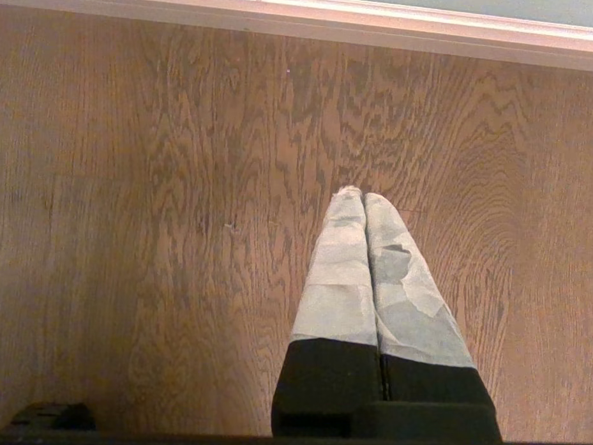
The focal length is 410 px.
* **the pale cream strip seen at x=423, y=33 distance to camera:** 51.3 cm
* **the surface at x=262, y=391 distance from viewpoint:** 58.9 cm
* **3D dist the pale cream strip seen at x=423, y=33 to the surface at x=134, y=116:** 40.6 cm
